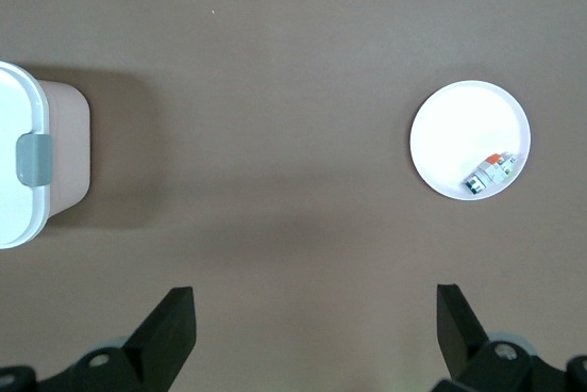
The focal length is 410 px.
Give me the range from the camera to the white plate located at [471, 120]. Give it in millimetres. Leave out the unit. 642
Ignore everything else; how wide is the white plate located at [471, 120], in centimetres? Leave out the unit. 18.5
